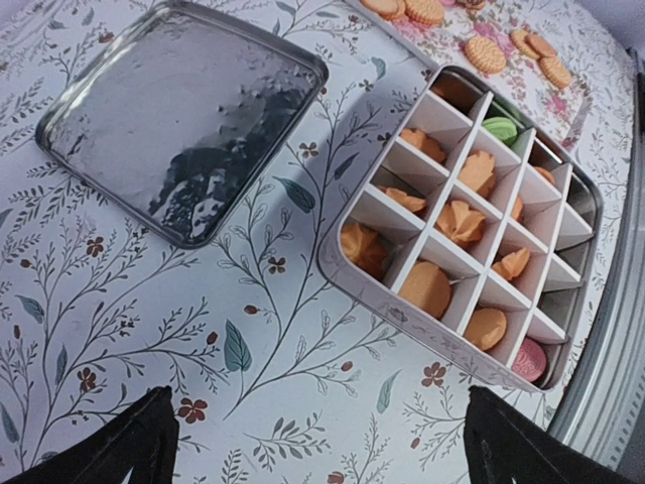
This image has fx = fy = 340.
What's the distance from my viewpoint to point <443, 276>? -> 21.2 cm.
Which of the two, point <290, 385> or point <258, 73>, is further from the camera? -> Point <258, 73>.
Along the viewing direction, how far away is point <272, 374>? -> 20.2 cm.
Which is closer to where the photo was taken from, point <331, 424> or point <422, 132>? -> Point <331, 424>.
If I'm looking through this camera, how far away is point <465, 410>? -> 21.6 cm.
